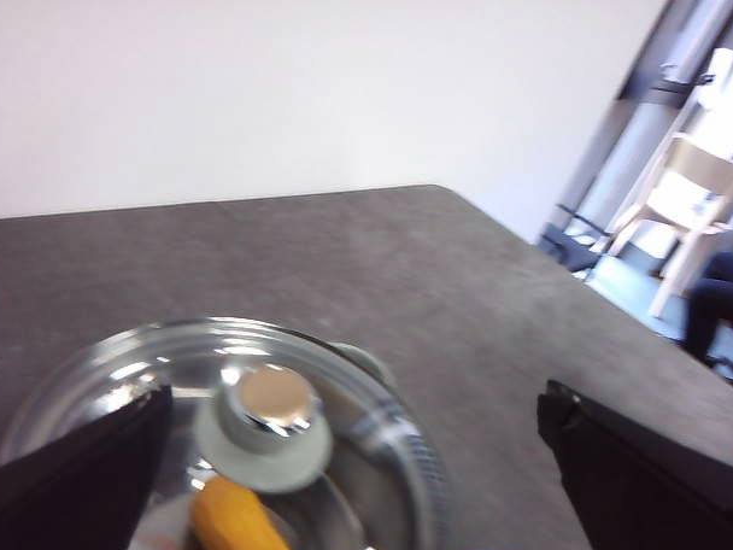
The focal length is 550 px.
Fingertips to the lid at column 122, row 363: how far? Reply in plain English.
The distance separating the lid at column 122, row 363 from the fingertips is 257 mm.

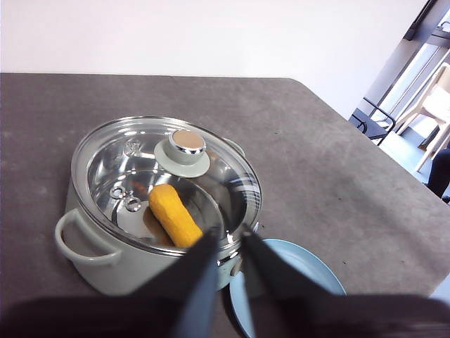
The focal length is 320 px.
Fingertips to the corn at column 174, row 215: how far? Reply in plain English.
The distance separating the corn at column 174, row 215 from the fingertips is 316 mm.

